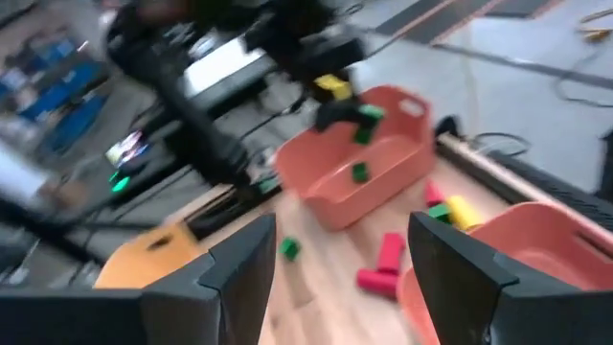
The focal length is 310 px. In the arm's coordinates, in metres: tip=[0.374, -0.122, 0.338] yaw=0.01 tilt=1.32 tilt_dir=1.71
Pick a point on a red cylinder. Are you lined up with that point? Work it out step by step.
Red cylinder: at (393, 247)
Spot straight below the gripper: below the picture
Error right in the picture: about -0.017 m
Error up in the picture: about 0.223 m
Picture right, in the arm's axes = (cos(yaw), sin(yaw)) = (cos(0.01), sin(0.01)) = (1.000, 0.010)
Picture up, in the arm's axes = (-sin(yaw), cos(yaw)) = (-0.010, 1.000)
Move = error right * picture right + error up * picture up = -0.017 * (1.000, 0.010) + 0.223 * (-0.010, 1.000) = (-0.019, 0.223) m
New position = tip + move = (0.374, -0.122) + (-0.019, 0.223) = (0.355, 0.101) m
Distance to move = sqrt((-0.019)^2 + 0.223^2) = 0.224 m
Lined up (within 0.02 m)? 0.224 >= 0.02, so no
